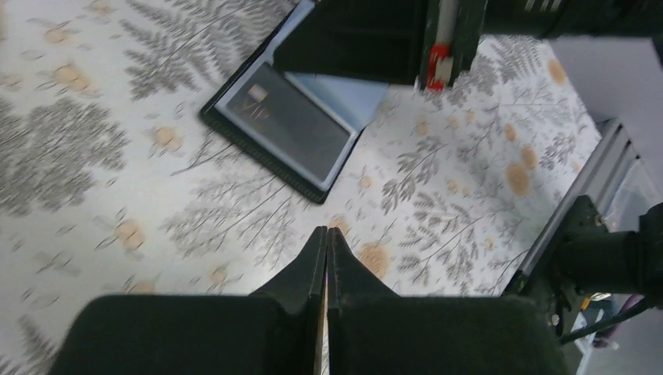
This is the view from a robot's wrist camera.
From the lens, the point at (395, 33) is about 6.1 inches away.
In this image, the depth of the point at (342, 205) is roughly 10.2 inches.
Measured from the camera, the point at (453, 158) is 13.0 inches away.
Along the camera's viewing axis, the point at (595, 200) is 17.4 inches out.
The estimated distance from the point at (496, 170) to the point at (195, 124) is 11.8 inches.
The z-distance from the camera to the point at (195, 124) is 8.6 inches.
